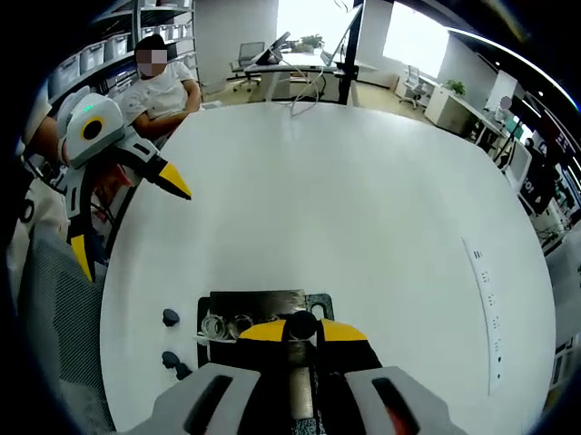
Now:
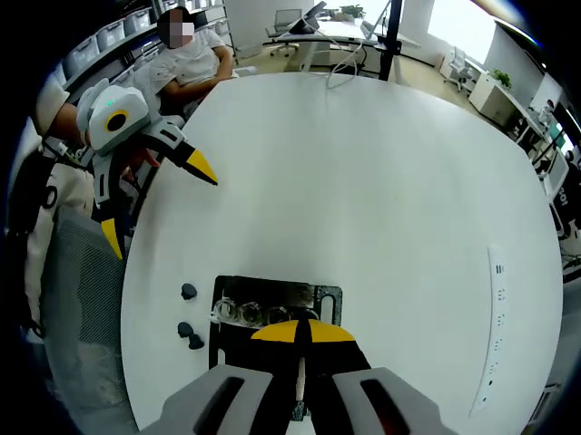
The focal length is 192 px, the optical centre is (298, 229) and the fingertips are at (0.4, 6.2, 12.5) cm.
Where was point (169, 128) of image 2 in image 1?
[142, 141]
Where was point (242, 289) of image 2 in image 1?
[229, 305]
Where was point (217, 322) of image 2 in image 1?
[205, 343]
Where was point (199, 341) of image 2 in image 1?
[187, 370]
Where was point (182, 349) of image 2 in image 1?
[169, 380]
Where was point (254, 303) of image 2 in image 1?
[245, 315]
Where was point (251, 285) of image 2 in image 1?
[238, 300]
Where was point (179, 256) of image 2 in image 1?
[157, 281]
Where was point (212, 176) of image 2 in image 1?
[186, 190]
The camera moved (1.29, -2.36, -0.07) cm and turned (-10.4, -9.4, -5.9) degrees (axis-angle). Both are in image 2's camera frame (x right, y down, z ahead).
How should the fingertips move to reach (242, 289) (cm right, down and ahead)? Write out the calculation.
In image 1: (229, 305)
Lens distortion: small
Corrected for the turn = (229, 305) rotated by (10.4, 9.4, 5.9) degrees = (260, 259)
Shift in y = 259 - 289 = -30 px
Pixels from centre = 259 - 229 = 30 px
Depth = (focal length * move down - pixels from centre * move ahead) / shift = (192 * (-2.36) - 30 * (-0.07)) / (-30) = (-453.12 - (-2.1)) / (-30) = -451.02 / (-30) = 15.0 cm
Right of the camera ≈ -4.7 cm
Down from the camera ≈ 5.0 cm
Offset = (right, down, depth) - fingertips = (-4.7, 5.0, 15.0) - (0.4, 6.2, 12.5) = (-5.1, -1.2, 2.5) cm
Between the fingers? no
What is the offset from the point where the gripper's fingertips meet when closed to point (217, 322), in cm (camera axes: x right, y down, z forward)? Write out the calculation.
In image 1: (205, 343)
Lens distortion: too large to triangulate
Depth by eye ≈ 14.5 cm
Right of the camera ≈ -7.2 cm
Down from the camera ≈ 8.2 cm
Offset = (right, down, depth) - fingertips = (-7.2, 8.2, 14.5) - (0.4, 6.2, 12.5) = (-7.6, 2.0, 2.0) cm
Between the fingers? no
